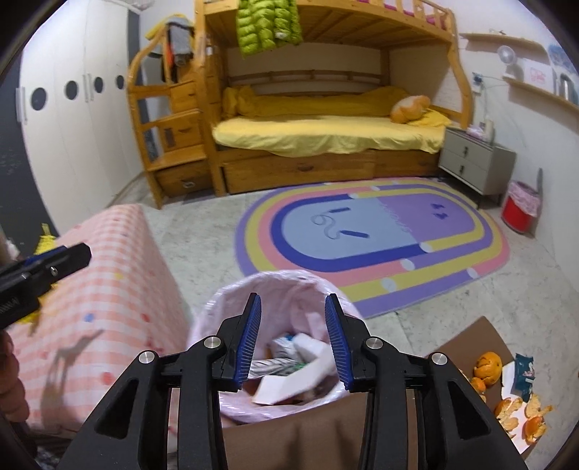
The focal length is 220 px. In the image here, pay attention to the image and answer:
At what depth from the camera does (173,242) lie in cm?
97.3

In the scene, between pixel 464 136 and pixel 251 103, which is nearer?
pixel 464 136

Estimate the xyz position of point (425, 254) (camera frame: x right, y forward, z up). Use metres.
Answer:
(0.544, 0.797, -0.034)

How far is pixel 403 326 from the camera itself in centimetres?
57.7

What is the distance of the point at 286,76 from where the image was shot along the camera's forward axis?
6.391 ft

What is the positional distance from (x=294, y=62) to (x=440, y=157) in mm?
1855

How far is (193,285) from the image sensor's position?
29.65 inches

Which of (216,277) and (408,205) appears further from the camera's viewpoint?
(408,205)

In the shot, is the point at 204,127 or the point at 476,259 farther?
the point at 204,127

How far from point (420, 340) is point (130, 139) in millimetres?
2637

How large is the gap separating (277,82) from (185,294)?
2.359 meters

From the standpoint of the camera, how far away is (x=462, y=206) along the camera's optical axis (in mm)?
1070

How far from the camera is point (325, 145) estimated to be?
1.158 m

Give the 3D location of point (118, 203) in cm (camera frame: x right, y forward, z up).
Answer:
(-150.3, 147.0, 37.2)

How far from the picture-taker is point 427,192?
1.195m

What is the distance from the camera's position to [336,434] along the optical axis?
6.98 inches

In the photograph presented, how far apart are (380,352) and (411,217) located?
110.4 cm

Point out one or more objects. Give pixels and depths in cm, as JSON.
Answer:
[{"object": "lined bin", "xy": [231, 300], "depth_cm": 38.4}]
